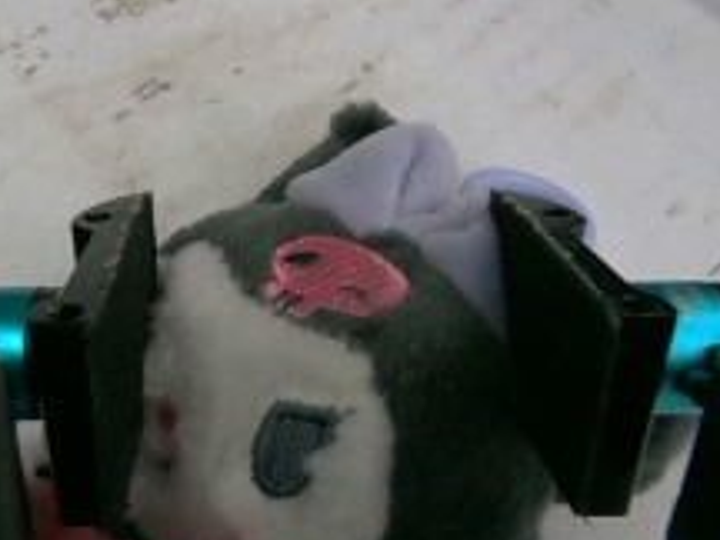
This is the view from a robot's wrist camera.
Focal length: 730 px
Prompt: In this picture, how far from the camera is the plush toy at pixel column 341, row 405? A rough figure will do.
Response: About 3 inches.

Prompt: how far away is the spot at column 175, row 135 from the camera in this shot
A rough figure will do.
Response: About 6 inches.

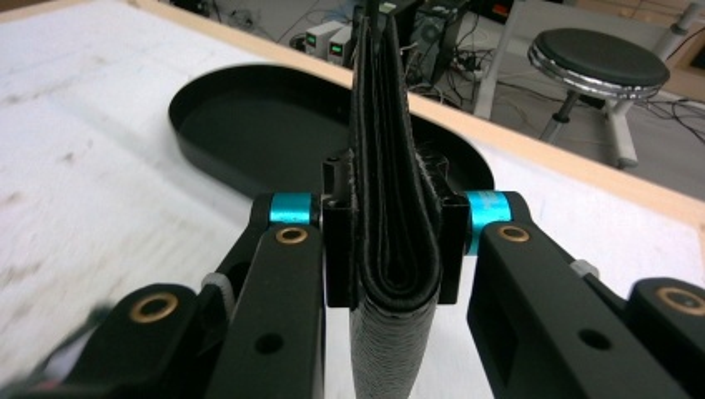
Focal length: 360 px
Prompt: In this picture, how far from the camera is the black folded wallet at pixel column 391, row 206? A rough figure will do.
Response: About 3 inches.

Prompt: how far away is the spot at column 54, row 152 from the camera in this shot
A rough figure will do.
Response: About 12 inches.

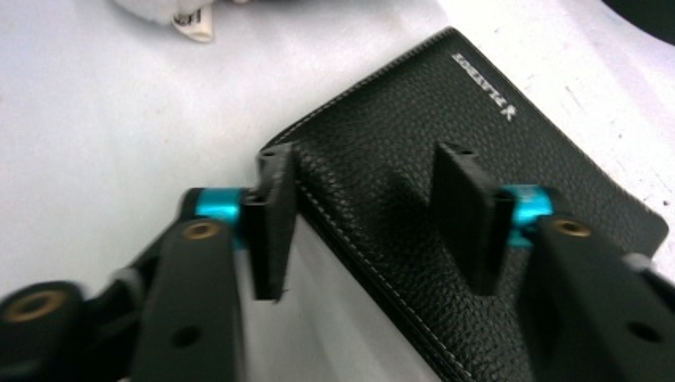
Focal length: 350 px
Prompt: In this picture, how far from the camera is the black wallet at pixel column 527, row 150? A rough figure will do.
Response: About 5 inches.

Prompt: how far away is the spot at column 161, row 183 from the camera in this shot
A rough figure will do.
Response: About 4 inches.

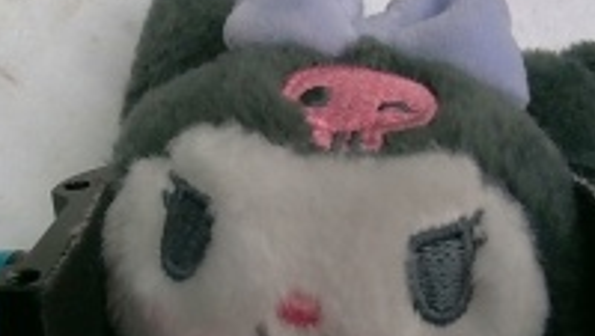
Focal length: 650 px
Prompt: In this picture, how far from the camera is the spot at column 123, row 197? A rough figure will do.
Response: About 3 inches.

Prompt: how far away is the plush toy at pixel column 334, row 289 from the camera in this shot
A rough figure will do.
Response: About 3 inches.

